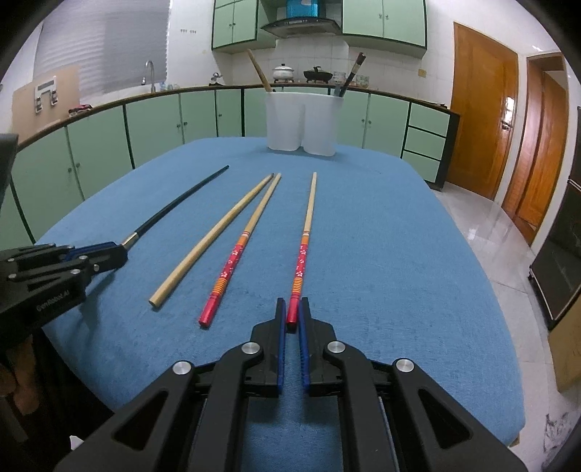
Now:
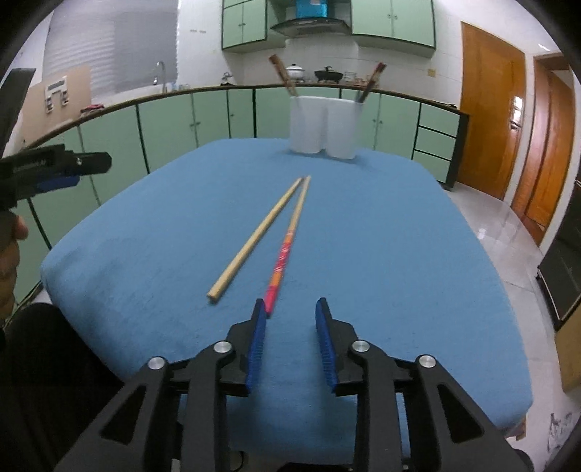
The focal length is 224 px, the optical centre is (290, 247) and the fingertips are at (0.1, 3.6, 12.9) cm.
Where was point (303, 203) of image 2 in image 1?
[267, 202]
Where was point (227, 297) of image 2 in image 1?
[169, 305]
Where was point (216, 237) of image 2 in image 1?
[170, 240]
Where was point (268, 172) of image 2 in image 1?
[238, 170]
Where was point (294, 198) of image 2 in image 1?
[259, 197]
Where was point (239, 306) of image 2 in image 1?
[179, 314]
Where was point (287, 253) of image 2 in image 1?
[237, 256]
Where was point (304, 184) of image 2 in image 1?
[273, 182]
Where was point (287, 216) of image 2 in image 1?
[246, 216]
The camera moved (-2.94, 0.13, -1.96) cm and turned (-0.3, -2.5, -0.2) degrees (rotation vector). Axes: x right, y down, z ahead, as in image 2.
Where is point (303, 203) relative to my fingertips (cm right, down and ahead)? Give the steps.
In image 1: (267, 202)
Lens distortion: small
Corrected for the turn = (267, 202) rotated by (0.3, 2.5, 0.2) degrees = (277, 201)
Disparity in x = 277 - 303 = -26 px
Pixels from centre = 277 - 290 = -13 px
Depth = (focal length * move right - pixels from centre * move ahead) / disparity = (224 * (-2.94) - (-13) * (-1.96)) / (-26) = (-658.56 - 25.48) / (-26) = -684.04 / (-26) = 26.3 cm
Right of the camera = (x - centre x) * depth / focal length = (303 - 290) * 26.3 / 224 = 1.5 cm
Down from the camera = (y - centre y) * depth / focal length = (203 - 247) * 26.3 / 224 = -5.2 cm
From the fingertips = (right, down, depth) - fingertips = (1.5, -5.2, 26.3) - (0.1, 3.6, 12.9) = (1.4, -8.8, 13.4) cm
Between the fingers? no
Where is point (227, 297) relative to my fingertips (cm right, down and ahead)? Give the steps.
In image 1: (169, 305)
Lens distortion: too large to triangulate
Depth by eye: about 15.1 cm
Right of the camera: about -4.5 cm
Down from the camera: about 3.6 cm
From the fingertips = (right, down, depth) - fingertips = (-4.5, 3.6, 15.1) - (0.1, 3.6, 12.9) = (-4.6, 0.0, 2.2) cm
Between the fingers? no
